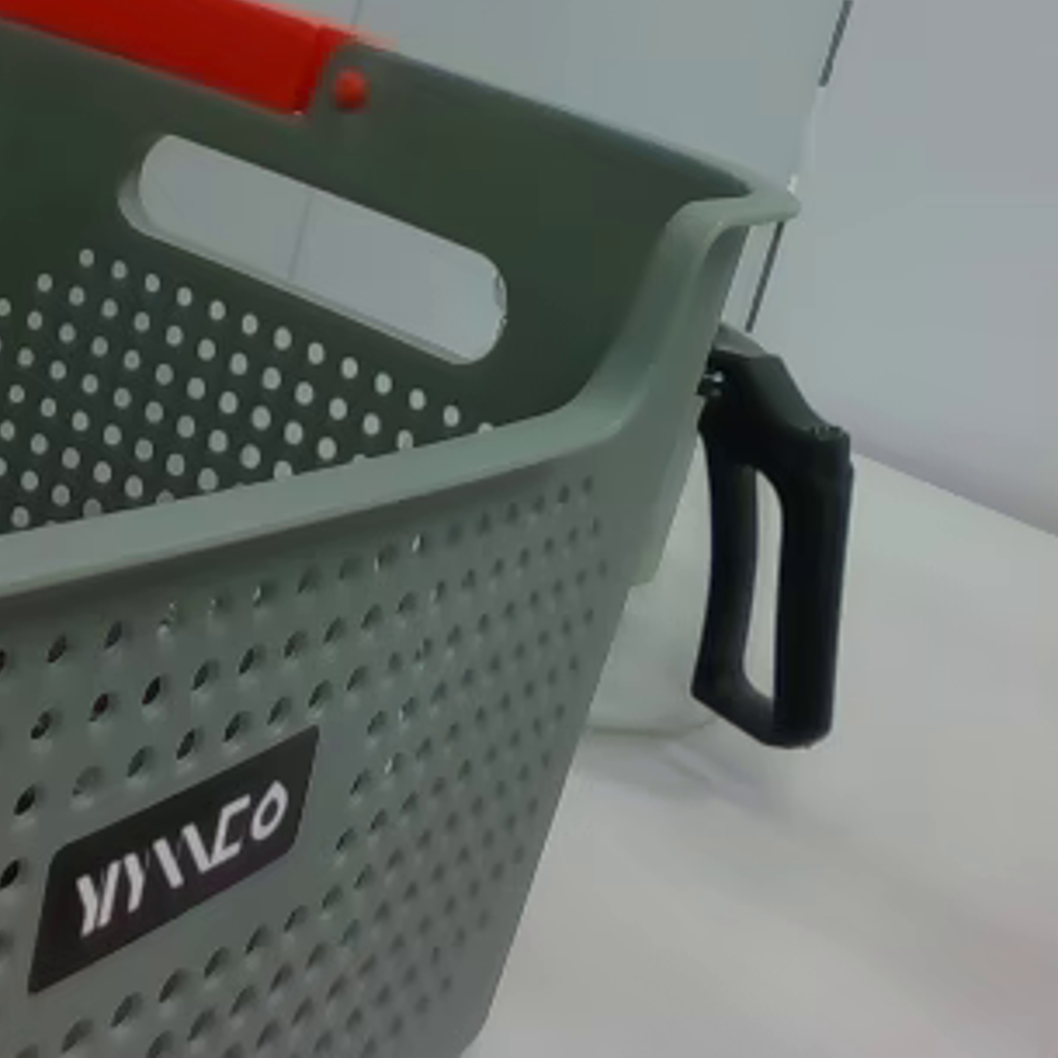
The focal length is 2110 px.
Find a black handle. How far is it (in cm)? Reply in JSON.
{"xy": [761, 431], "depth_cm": 59.3}
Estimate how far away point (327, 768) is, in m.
0.323
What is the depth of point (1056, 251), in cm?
97.1
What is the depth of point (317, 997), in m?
0.347
